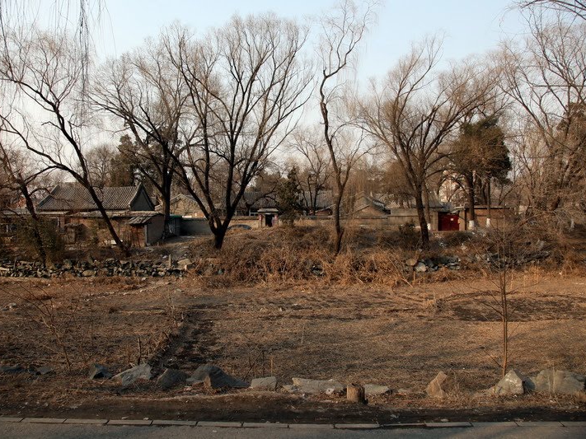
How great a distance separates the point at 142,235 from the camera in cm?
2727

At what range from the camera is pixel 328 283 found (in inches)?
813

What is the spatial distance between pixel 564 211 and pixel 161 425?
70.1 ft

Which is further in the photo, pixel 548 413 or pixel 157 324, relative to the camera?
pixel 157 324

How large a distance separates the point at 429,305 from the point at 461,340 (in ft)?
14.1

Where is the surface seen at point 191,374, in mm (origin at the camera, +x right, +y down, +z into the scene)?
(-1511, 2307, 6953)

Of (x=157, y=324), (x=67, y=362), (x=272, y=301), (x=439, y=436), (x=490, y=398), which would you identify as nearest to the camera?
(x=439, y=436)

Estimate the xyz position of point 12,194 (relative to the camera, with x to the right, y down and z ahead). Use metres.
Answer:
(-13.92, -1.23, 22.95)

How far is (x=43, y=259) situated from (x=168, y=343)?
52.4ft

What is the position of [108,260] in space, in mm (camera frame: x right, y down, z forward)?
(-9366, 2089, 23564)

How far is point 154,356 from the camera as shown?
9202 millimetres

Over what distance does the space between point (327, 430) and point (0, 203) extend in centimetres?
2343

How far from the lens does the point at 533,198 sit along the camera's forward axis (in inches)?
766

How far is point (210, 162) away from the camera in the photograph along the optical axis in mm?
26755

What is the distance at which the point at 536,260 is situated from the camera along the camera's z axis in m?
22.8

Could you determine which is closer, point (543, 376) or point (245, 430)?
point (245, 430)

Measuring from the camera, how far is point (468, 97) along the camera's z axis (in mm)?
25203

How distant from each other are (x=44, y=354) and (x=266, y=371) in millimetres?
4322

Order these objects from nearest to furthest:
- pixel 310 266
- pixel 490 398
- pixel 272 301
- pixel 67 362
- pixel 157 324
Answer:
1. pixel 490 398
2. pixel 67 362
3. pixel 157 324
4. pixel 272 301
5. pixel 310 266

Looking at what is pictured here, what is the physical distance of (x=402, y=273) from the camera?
21032 mm

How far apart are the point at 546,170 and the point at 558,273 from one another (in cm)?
548

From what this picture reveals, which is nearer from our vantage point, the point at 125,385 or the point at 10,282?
the point at 125,385

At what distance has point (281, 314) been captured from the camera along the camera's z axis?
48.8 ft
